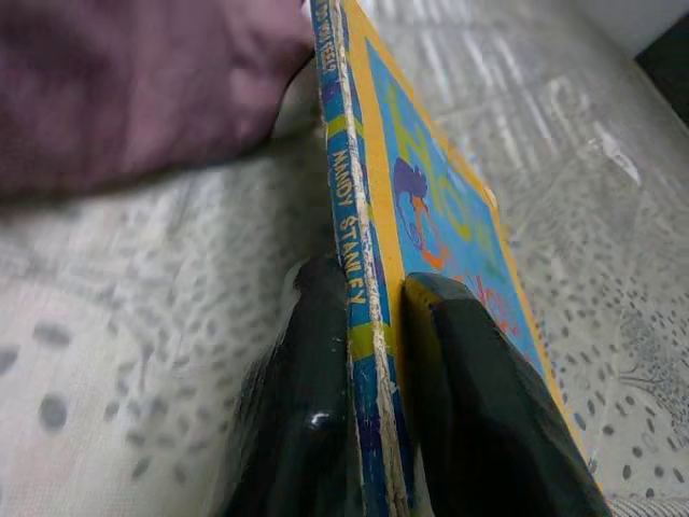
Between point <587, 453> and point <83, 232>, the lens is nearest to point <83, 232>.
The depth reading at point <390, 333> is 3 inches.
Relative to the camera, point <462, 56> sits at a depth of 14 inches.
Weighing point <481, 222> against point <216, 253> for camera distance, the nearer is point <216, 253>.
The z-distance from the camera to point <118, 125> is 4 inches.
